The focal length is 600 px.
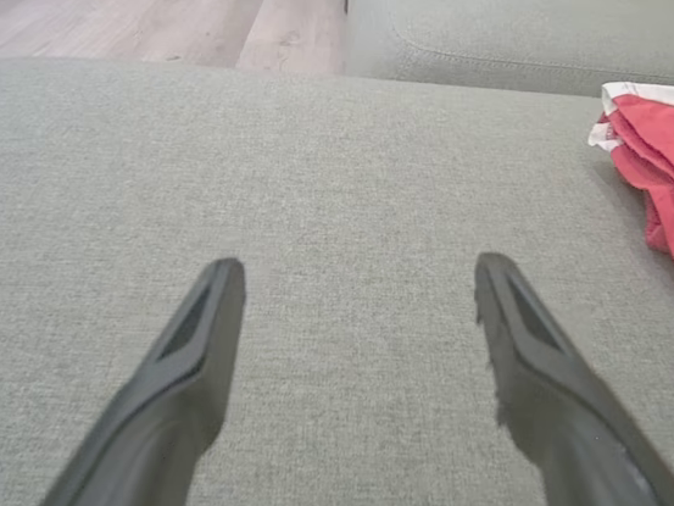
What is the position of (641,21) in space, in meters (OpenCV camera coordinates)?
(0.402, -0.306, 0.753)

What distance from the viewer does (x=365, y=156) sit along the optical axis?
0.35 meters

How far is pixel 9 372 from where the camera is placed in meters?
0.22

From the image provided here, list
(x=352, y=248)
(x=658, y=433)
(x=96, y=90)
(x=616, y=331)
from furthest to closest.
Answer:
(x=96, y=90), (x=352, y=248), (x=616, y=331), (x=658, y=433)

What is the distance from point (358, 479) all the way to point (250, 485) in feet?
0.12

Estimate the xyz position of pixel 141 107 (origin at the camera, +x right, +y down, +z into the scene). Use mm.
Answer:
(-129, -96, 393)

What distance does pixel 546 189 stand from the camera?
13.13 inches

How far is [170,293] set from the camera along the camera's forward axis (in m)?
0.25

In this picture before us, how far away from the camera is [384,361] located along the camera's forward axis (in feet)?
0.77

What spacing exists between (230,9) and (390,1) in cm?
113.9

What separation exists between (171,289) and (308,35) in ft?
5.03

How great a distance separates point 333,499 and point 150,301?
11.1 centimetres

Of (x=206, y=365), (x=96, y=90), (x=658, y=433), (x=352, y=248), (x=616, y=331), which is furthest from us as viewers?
(x=96, y=90)

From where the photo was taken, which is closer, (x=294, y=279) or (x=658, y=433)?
(x=658, y=433)

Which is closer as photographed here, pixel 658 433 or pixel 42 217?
pixel 658 433

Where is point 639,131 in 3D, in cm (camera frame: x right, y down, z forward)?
(16.4, -6.6, 31.5)

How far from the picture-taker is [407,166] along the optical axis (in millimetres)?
344

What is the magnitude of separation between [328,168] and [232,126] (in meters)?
0.08

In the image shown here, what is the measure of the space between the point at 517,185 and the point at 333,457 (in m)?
0.20

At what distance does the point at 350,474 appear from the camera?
201 millimetres

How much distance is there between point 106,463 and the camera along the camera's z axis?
0.07m

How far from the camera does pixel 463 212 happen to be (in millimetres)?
311

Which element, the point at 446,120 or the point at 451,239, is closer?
the point at 451,239
